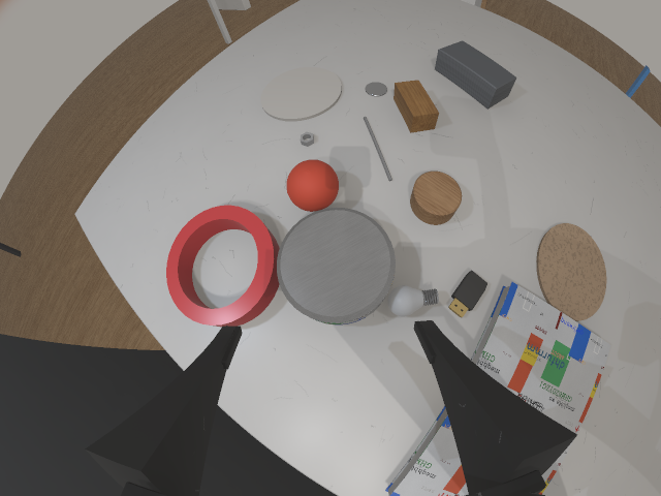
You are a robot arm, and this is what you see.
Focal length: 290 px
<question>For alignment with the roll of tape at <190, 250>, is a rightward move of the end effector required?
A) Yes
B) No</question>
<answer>B</answer>
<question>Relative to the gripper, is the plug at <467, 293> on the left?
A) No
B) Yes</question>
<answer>A</answer>
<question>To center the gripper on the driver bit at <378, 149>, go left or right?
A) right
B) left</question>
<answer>A</answer>
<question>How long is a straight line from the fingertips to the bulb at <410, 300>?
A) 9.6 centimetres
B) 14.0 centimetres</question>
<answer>A</answer>
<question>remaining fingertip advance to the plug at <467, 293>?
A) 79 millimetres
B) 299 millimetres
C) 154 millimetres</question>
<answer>A</answer>
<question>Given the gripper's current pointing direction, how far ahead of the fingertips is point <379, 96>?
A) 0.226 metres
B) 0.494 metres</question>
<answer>A</answer>
